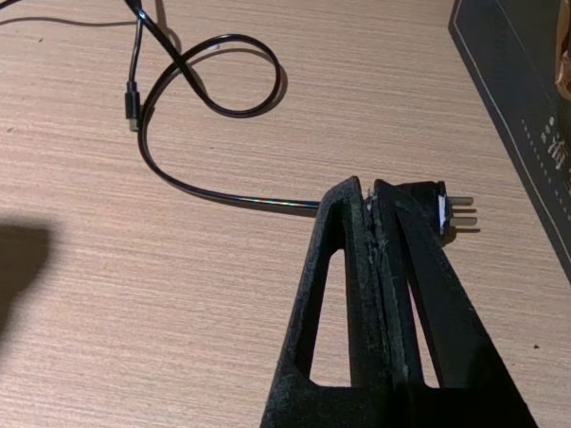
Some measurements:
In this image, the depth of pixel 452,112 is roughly 36.2 centimeters.
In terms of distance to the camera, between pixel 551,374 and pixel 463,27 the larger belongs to pixel 463,27.
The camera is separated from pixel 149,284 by 29.7 centimeters.
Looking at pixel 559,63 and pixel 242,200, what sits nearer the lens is pixel 559,63.
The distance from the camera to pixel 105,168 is 34.1 centimeters.
